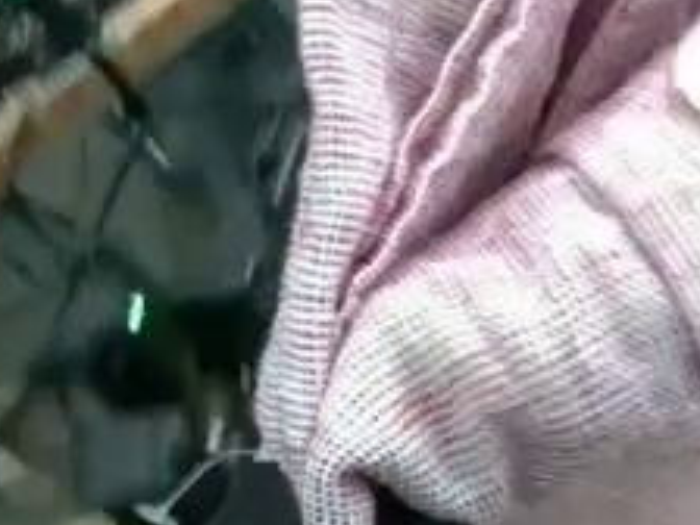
Of the spot at pixel x=517, y=445 and the spot at pixel x=35, y=85, the camera is farther from the spot at pixel x=35, y=85.
The distance from the camera to the spot at pixel x=682, y=201 is 4.2 inches.
Measured from the camera, the spot at pixel x=239, y=417 is 18.4 inches away.
The direct distance between the spot at pixel x=617, y=345 and the spot at pixel x=35, y=85 works out to 63.3 inches.
The spot at pixel x=617, y=345 is at a depth of 3.9 inches.
The distance between the camera and the spot at pixel x=517, y=467 comes out to 3.8 inches.
Relative to the camera, the spot at pixel x=451, y=345 sits at a depth of 3.7 inches.
